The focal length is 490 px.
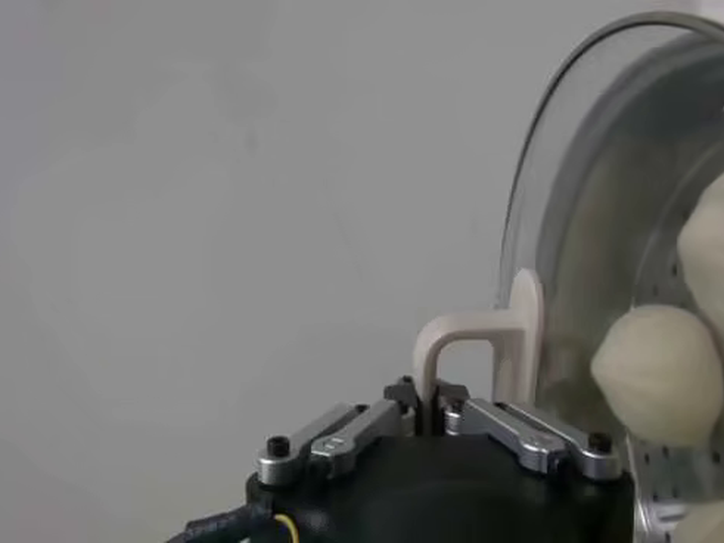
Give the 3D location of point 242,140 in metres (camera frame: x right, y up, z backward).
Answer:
(-0.114, 0.125, -0.478)

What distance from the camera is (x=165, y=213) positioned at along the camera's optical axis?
494 mm

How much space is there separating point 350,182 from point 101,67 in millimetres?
256

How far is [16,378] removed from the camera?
1.764ft

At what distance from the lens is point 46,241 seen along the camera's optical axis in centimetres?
50.9

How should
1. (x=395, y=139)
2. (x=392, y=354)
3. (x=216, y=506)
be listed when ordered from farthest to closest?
(x=216, y=506) → (x=392, y=354) → (x=395, y=139)

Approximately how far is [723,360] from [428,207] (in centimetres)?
29.3

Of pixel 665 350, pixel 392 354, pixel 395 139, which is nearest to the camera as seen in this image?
pixel 665 350

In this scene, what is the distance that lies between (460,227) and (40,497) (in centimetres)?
55.0

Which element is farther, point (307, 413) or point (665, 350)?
point (307, 413)

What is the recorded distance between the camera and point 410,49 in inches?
17.93

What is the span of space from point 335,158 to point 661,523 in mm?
386

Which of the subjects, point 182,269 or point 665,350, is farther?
point 182,269

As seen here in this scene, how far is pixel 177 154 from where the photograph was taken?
484 mm

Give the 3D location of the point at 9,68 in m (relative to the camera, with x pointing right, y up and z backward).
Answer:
(-0.332, 0.191, -0.481)

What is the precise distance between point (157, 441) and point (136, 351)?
0.103 metres

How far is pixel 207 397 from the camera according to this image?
1.726ft

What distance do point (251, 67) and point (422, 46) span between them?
16.2 cm

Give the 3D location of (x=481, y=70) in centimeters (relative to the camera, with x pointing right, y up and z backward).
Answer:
(11.3, 19.0, -45.4)

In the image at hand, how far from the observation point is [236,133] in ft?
1.564

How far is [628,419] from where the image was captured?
0.257m

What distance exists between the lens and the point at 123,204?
0.496m

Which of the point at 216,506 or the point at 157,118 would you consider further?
the point at 216,506
